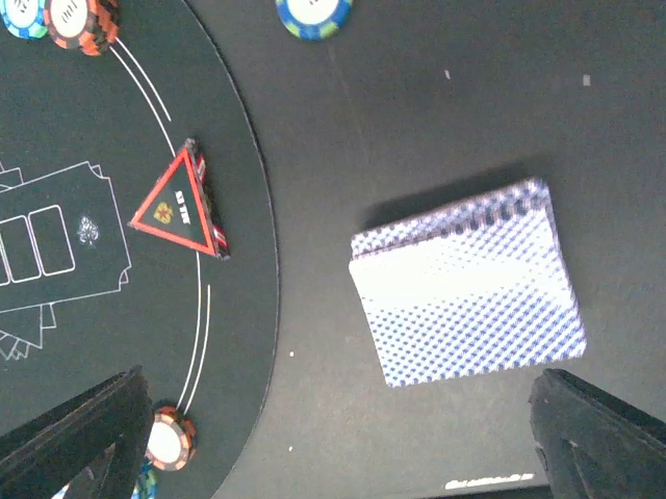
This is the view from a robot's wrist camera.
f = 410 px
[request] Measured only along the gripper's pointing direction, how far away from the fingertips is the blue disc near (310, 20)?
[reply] Approx. 15.5 cm.
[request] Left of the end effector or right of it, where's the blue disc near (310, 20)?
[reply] Going by the photo, left.
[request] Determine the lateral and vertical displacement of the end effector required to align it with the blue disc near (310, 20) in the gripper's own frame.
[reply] Go 1.5 cm left and 8.7 cm up.
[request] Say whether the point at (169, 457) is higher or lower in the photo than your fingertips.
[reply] In the photo, the point at (169, 457) appears lower than the fingertips.
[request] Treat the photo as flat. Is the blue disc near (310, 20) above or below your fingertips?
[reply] The blue disc near (310, 20) appears above the fingertips in the photo.
